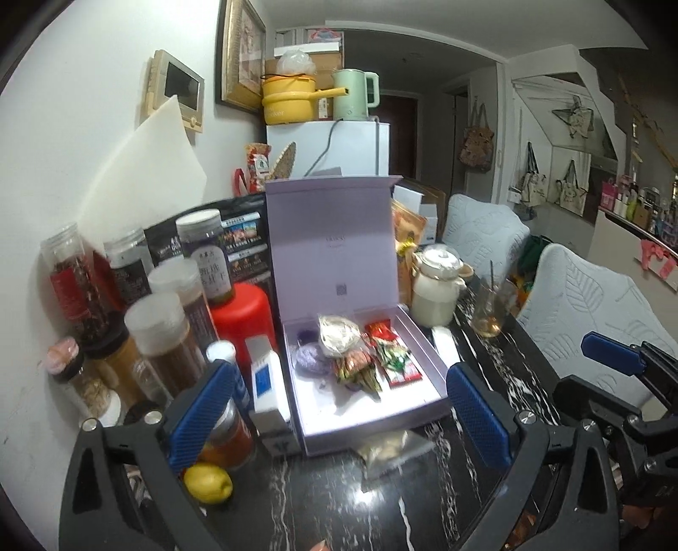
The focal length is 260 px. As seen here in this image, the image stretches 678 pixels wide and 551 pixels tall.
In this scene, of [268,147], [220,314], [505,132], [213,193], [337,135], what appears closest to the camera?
[220,314]

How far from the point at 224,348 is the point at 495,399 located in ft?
0.866

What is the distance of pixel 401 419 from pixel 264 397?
0.573 ft

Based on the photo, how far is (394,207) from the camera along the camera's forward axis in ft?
1.664

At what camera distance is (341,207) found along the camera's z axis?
436mm

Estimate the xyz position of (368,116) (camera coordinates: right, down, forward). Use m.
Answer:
(0.131, -0.727, 0.936)

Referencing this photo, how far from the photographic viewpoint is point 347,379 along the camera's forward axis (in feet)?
1.107

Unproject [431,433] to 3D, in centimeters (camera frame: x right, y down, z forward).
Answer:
(13.3, 20.8, 31.0)

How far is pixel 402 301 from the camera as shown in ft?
1.667

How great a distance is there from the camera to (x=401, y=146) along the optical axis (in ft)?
11.266

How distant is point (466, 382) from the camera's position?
3.50 inches

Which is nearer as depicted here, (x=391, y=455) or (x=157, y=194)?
(x=391, y=455)

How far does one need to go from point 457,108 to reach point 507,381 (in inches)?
128.08

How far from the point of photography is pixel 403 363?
0.400 m

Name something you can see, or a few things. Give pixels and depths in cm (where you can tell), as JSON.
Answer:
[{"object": "brown-green packet", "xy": [358, 371], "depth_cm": 38.1}, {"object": "glass", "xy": [494, 305]}, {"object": "open lilac box", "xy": [420, 407], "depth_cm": 29.5}, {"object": "red canister", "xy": [244, 322], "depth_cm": 31.5}, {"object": "white pot", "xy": [437, 288], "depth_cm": 45.6}, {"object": "clear pouch", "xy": [392, 452]}]

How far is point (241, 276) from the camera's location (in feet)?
1.312

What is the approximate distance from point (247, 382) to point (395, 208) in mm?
417

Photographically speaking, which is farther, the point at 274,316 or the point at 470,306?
the point at 470,306
